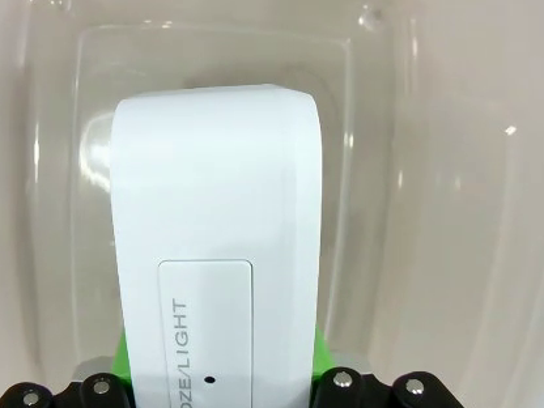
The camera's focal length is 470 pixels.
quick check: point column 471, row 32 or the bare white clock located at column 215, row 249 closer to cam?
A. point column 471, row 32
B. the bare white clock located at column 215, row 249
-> B
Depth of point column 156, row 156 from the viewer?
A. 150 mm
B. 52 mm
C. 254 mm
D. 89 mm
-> D
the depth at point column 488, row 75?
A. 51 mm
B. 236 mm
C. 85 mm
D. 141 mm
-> D
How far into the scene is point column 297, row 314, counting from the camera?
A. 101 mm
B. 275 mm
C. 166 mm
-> A
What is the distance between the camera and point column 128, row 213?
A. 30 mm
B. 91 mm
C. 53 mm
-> B
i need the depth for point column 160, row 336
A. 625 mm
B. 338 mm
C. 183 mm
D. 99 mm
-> D
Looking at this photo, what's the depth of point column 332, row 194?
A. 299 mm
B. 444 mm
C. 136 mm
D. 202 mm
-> D
